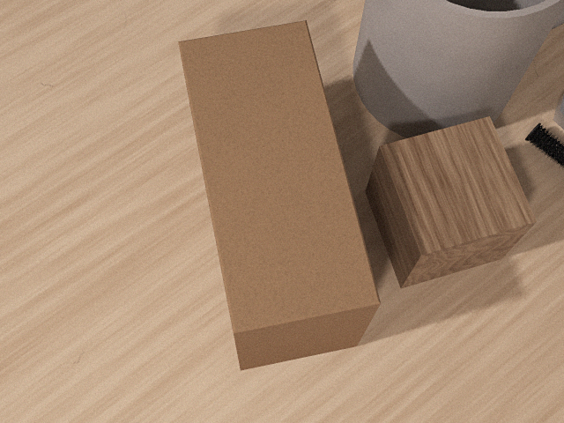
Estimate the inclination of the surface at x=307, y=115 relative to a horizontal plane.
0 degrees
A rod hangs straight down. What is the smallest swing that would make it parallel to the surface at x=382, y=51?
0 degrees
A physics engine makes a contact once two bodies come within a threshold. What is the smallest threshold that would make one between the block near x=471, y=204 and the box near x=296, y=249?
23 mm
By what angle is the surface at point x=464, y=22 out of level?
90 degrees
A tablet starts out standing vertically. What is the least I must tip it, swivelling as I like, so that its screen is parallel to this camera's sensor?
69 degrees
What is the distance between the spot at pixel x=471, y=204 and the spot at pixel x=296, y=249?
88 mm
